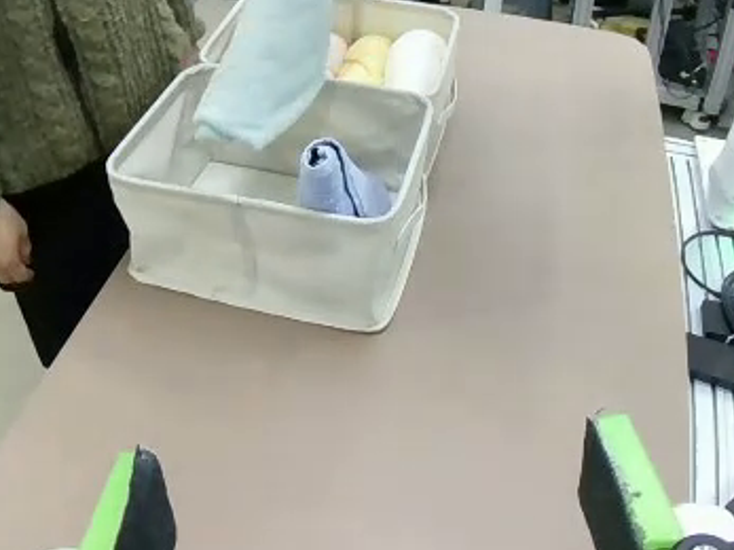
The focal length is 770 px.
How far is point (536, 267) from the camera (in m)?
0.79
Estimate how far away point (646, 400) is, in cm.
65.2
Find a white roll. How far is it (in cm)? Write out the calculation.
Location: (415, 64)
Edges: (390, 54), (444, 67)
Size in the image = √((444 - 390)² + (67 - 54)²) = 56 px
Real size ≈ 7.0 cm
Distance from the camera = focal length × real size / size in the image = 770 × 7.0 / 56 = 96.2 cm
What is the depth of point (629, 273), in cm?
77.1
